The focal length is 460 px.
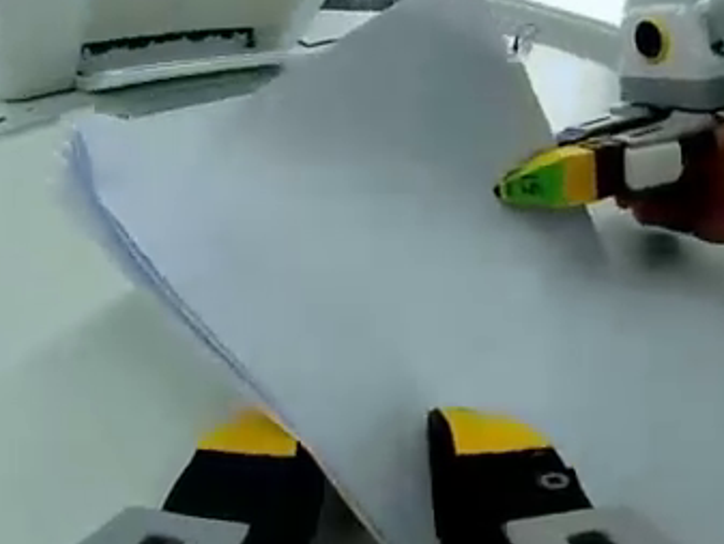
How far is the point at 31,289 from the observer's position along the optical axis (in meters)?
0.15

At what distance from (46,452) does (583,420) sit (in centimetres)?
17.5

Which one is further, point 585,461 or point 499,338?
point 499,338

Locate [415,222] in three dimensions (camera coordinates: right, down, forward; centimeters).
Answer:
(2.2, -2.0, 18.3)

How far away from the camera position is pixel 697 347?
17.9 cm

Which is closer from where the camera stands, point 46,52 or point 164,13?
point 46,52

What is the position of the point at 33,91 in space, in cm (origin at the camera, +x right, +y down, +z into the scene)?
(-31.3, -15.5, 31.7)

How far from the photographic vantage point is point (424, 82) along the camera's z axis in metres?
0.17

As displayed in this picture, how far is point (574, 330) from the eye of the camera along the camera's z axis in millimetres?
183

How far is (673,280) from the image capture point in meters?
0.23

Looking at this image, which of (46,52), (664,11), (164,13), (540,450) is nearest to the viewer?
(540,450)

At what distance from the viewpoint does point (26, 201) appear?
19.7 cm

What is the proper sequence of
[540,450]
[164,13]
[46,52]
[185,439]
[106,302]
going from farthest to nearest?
[164,13] > [46,52] > [106,302] > [185,439] > [540,450]

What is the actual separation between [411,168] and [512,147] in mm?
55

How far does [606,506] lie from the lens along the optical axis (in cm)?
11.3

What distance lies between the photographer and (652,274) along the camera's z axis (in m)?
0.23

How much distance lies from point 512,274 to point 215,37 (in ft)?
1.59

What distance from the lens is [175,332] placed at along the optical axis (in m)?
0.15

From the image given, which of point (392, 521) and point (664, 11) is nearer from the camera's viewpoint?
point (392, 521)

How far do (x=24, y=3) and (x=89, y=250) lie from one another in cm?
25.2

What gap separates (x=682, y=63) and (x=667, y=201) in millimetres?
87

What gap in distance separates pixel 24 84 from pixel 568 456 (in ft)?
1.55

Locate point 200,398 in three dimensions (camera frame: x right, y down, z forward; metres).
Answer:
(-0.050, 0.041, 0.134)
